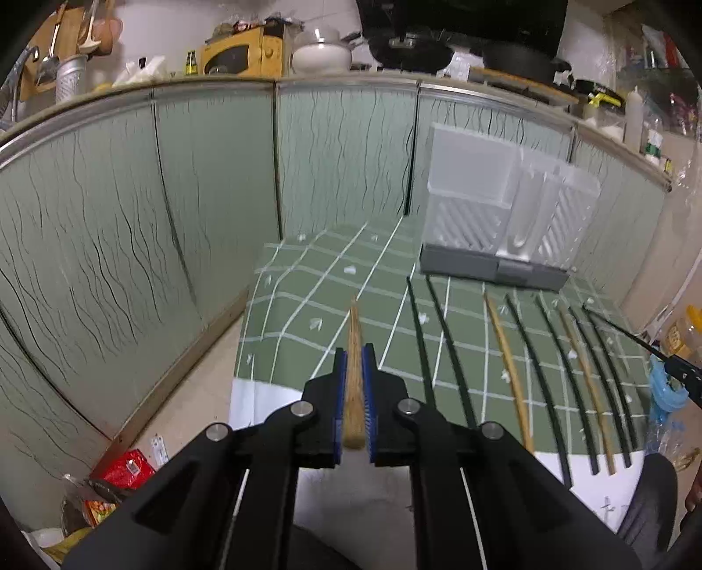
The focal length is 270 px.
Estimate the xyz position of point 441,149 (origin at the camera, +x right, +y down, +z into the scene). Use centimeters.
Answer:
(10.3, -16.4, 26.7)

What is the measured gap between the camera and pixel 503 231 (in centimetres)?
29.5

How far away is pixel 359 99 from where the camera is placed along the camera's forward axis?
2.036ft

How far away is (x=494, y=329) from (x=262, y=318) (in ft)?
0.850

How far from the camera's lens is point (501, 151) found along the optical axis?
24.9cm

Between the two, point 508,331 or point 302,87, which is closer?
point 508,331

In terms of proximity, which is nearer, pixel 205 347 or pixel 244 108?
pixel 244 108

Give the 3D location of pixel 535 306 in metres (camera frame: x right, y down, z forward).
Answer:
(0.242, 0.019, 0.297)

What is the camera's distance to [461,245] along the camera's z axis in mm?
315

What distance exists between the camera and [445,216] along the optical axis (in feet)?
0.969

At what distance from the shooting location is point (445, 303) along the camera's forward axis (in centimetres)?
29.7

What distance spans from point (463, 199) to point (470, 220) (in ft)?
0.096

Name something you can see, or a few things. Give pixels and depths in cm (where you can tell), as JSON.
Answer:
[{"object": "desk", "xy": [307, 281], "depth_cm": 31.5}, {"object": "wooden chopstick", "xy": [353, 351]}]

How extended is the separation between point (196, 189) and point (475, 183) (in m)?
0.610

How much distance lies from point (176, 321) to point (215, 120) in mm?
531

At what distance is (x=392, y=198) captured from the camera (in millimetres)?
772

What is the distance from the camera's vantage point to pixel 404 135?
64.7cm

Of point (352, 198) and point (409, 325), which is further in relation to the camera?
point (352, 198)
